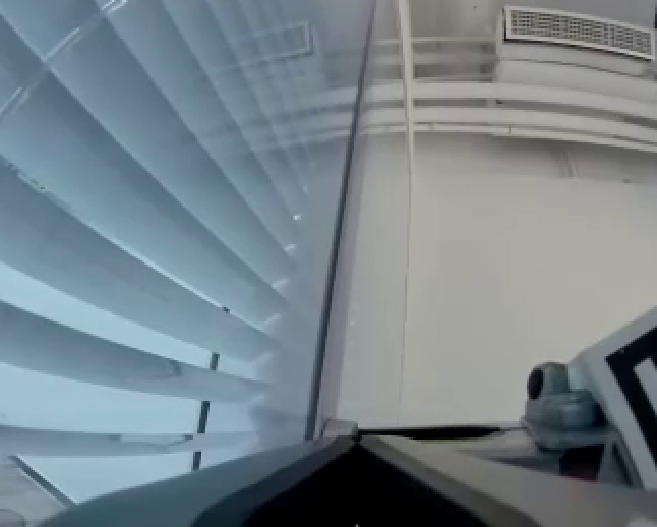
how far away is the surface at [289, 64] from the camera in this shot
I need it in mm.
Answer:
165
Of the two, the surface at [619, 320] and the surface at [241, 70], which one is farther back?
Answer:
surface at [619, 320]
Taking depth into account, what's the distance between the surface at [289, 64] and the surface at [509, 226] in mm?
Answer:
1648
